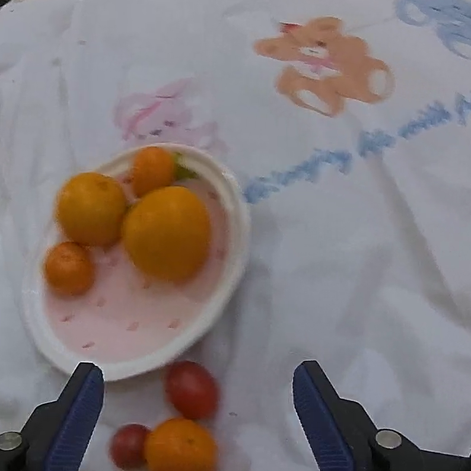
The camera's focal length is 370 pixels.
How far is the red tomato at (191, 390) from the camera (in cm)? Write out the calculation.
Actual size ≈ 3.3 cm
Edge pixels: (165, 390), (218, 390)
Apparent size = 218 - 165 = 53 px
Depth = focal length × actual size / apparent size = 370 × 3.3 / 53 = 23.0 cm
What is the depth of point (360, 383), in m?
0.184
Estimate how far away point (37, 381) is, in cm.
27.3
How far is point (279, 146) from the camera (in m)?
0.255
